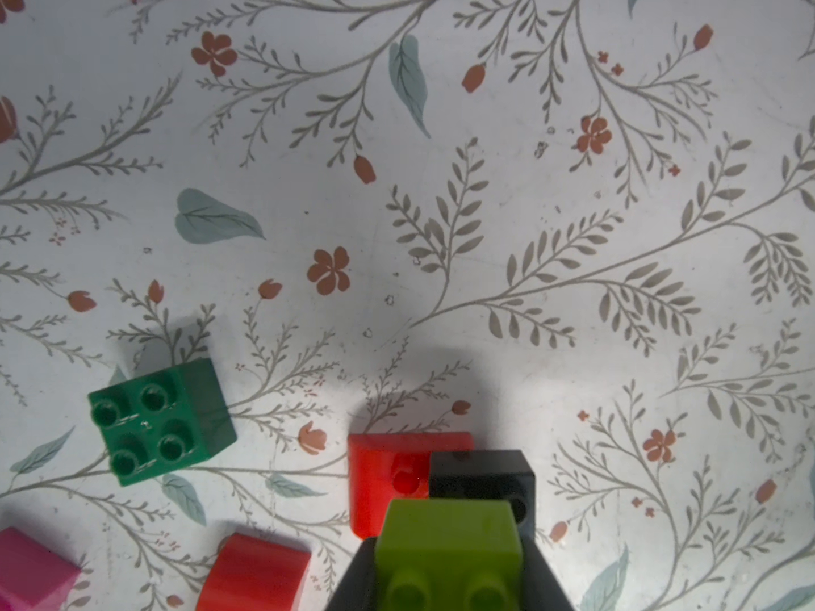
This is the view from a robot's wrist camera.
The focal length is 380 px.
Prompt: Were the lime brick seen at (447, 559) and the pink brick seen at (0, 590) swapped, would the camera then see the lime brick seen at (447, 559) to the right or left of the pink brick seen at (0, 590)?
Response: Left.

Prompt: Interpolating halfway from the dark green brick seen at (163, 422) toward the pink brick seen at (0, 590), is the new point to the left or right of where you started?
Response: Left.

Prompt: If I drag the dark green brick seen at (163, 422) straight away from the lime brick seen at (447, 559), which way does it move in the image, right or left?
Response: Left.

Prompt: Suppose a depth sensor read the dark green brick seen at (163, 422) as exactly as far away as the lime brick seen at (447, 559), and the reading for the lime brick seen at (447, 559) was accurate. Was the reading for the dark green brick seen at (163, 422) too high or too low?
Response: Too low.

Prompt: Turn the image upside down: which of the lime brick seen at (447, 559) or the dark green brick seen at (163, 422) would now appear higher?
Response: The lime brick.

